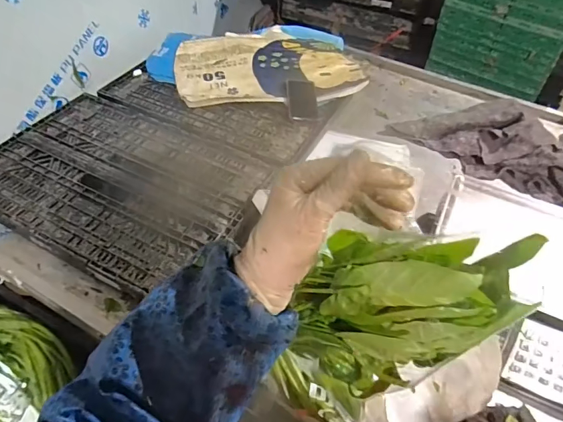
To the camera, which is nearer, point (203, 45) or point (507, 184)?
point (507, 184)

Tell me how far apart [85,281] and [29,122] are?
0.53 meters

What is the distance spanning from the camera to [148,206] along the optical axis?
0.82 m

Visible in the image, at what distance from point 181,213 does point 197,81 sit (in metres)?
0.49

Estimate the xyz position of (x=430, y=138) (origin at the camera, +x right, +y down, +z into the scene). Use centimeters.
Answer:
(39.8, -19.4, 104.9)

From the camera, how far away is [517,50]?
130.9 centimetres

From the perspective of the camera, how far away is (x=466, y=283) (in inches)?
11.05

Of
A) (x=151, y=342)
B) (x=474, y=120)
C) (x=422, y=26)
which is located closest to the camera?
(x=151, y=342)

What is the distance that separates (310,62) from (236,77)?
24.2 cm

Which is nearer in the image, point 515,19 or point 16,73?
point 16,73

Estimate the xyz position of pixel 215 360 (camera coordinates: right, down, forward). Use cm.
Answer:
(-4.4, 9.9, 26.1)

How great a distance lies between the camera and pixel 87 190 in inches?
33.69

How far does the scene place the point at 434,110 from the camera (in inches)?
45.00

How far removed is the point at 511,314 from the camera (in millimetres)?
308

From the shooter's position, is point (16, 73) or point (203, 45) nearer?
point (16, 73)

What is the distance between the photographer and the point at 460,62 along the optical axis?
1.45 metres

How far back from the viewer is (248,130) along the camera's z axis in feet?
3.32

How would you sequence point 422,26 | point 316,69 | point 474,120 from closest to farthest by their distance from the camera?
point 474,120, point 316,69, point 422,26

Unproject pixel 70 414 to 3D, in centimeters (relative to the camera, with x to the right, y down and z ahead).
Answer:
(-14.8, 14.3, 27.7)

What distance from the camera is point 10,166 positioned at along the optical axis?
2.930ft

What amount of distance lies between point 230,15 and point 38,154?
119.8 cm

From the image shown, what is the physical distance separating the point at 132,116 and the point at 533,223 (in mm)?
969

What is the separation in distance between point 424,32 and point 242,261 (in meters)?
2.13
